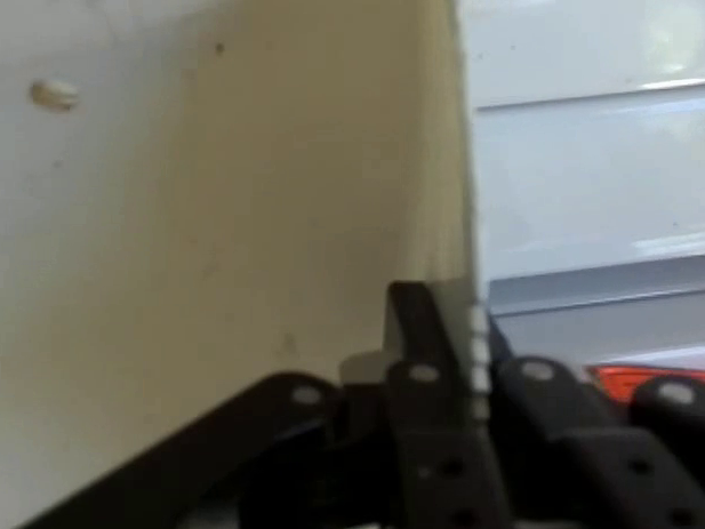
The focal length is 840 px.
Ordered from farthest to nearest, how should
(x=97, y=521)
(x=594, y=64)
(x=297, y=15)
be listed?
(x=594, y=64) > (x=297, y=15) > (x=97, y=521)

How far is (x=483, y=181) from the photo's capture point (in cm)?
32.7

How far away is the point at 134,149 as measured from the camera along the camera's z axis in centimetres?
20.5

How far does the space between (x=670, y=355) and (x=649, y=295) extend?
0.035 m

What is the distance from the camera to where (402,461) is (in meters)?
0.099

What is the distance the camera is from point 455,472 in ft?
0.322

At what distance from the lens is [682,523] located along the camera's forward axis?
0.092 metres

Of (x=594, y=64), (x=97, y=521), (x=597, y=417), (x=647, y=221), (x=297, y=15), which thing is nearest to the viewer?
(x=97, y=521)

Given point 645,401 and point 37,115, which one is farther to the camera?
point 37,115

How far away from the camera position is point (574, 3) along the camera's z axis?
280mm

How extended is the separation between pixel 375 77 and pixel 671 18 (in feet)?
0.477

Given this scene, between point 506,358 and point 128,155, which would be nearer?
point 506,358

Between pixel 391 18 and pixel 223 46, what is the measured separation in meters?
0.040

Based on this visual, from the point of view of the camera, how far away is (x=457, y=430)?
0.108 meters

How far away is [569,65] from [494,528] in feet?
0.780

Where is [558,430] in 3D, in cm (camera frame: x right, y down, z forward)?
(2.6, 2.2, 11.2)

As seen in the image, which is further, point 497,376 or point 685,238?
point 685,238

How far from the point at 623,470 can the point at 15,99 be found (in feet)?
0.534

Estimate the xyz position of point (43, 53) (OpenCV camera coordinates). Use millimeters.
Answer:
(-74, -51, 194)

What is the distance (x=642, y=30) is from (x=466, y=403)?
21.4cm

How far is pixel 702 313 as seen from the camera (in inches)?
17.04

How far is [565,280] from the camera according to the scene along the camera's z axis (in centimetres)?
40.5

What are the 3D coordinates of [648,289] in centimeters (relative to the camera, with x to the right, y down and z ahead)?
(14.1, 1.2, 41.9)
